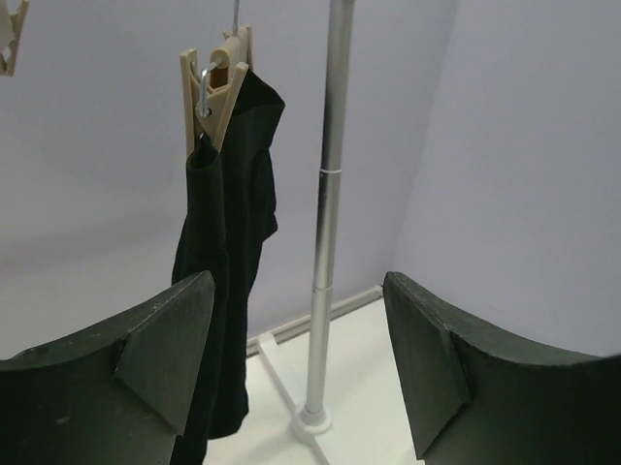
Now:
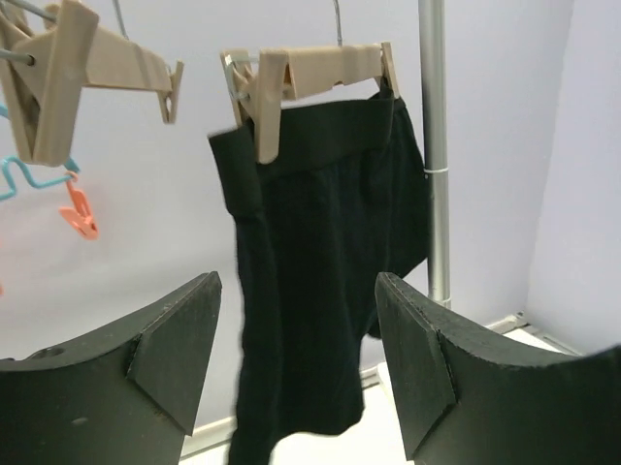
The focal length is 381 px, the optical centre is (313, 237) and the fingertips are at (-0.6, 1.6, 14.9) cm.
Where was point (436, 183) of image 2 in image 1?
[330, 182]
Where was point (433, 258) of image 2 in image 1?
[320, 248]
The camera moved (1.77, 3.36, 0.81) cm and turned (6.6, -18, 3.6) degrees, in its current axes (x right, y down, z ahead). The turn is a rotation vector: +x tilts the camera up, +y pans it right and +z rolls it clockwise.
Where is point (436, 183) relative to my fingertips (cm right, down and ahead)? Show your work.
Match in image 1: (330, 182)
Lens distortion: small
With the camera's turn undone = (330, 182) rotated by (-6.6, 18, -3.6) degrees = (453, 220)
Parallax in y = 220 − 183 = 37 px
Pixels from centre = 220 − 237 = -17 px
Depth = (focal length × move down − pixels from centre × move ahead) ÷ parallax = (381 × 3.36 − (-17) × 0.81) ÷ 37 = (1280.16 − (-13.77)) ÷ 37 = 1293.93 ÷ 37 = 35.0 cm
Right of the camera = (x − centre x) × depth ÷ focal length = (436 − 313) × 35.0 ÷ 381 = 11.3 cm
Down from the camera = (y − centre y) × depth ÷ focal length = (183 − 237) × 35.0 ÷ 381 = -5.0 cm
From the fingertips = (right, down, depth) − fingertips = (11.3, -5.0, 35.0) − (-0.6, 1.6, 14.9) = (11.9, -6.6, 20.1) cm
Would closing now pinch that exact spot? no
